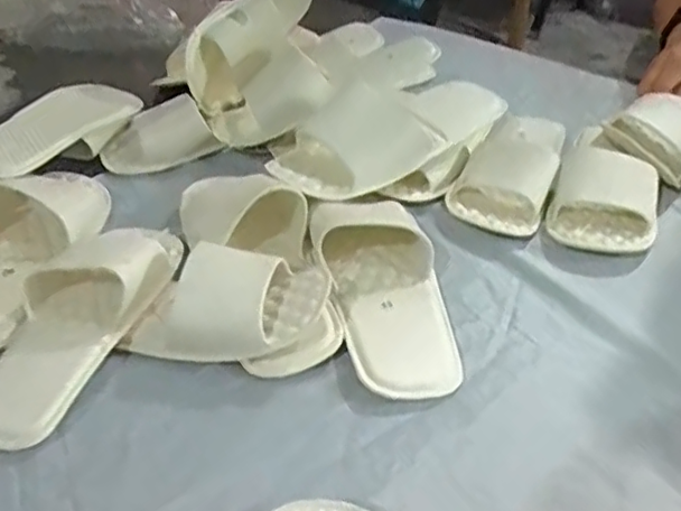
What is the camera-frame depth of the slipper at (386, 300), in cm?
61.1
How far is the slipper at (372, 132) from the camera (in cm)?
74.7
